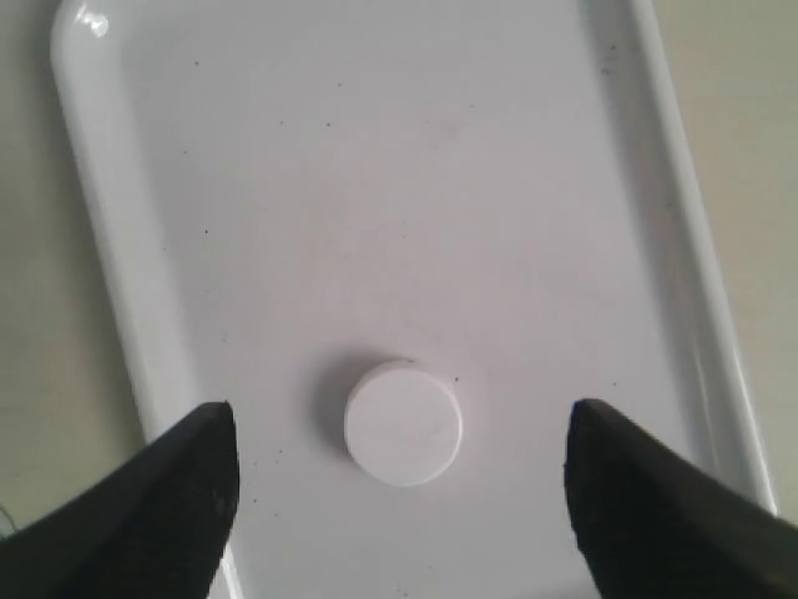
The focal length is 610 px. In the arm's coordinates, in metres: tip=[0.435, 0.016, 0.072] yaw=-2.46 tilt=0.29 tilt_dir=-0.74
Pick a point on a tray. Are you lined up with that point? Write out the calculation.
Tray: pixel (337, 190)
Going straight down, the gripper lands at: (408, 356)
Offset right in the picture ≈ -0.026 m
Offset up in the picture ≈ 0.056 m
Picture right, in the arm's axes = (cos(yaw), sin(yaw)) = (cos(-2.46), sin(-2.46)) = (-0.777, -0.630)
Picture up, in the arm's axes = (-sin(yaw), cos(yaw)) = (0.630, -0.777)
Move = offset right * picture right + offset up * picture up = -0.026 * (-0.777, -0.630) + 0.056 * (0.630, -0.777) = (0.055, -0.027) m
New position = tip + move = (0.435, 0.016) + (0.055, -0.027) = (0.490, -0.011) m
Length of the move = sqrt(0.055^2 + (-0.027)^2) = 0.061 m
Lined up (within 0.02 m)? 0.061 >= 0.02, so no
